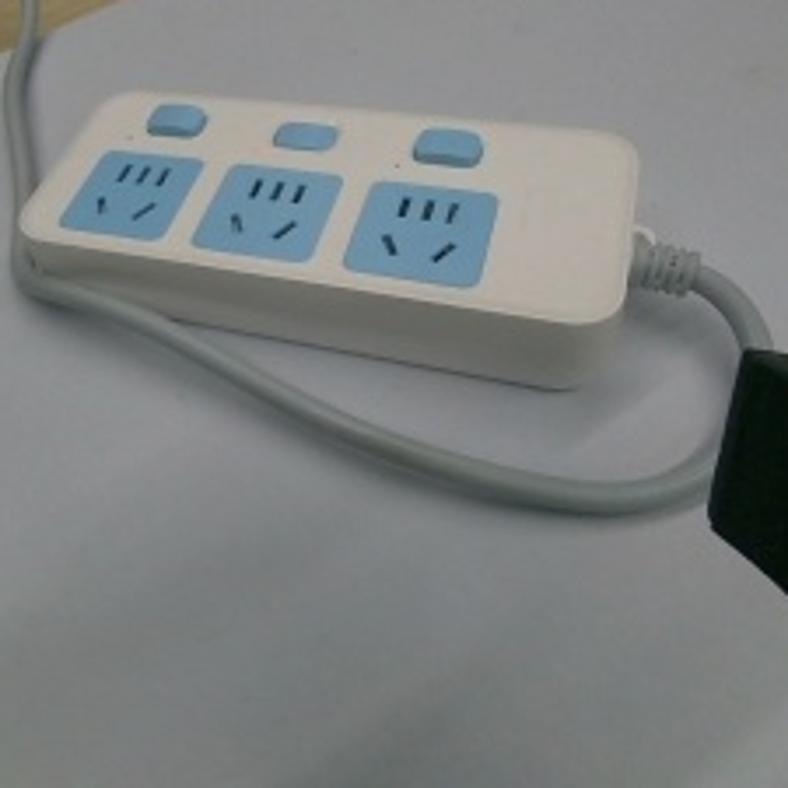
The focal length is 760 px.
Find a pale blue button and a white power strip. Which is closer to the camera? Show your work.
Pale blue button: pixel (299, 134), depth ≈ 22.3 cm
White power strip: pixel (404, 236), depth ≈ 19.4 cm
Comparison: 19.4 < 22.3
Answer: white power strip
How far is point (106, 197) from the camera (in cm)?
22.0
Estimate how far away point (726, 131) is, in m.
0.242
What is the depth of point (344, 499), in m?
0.186
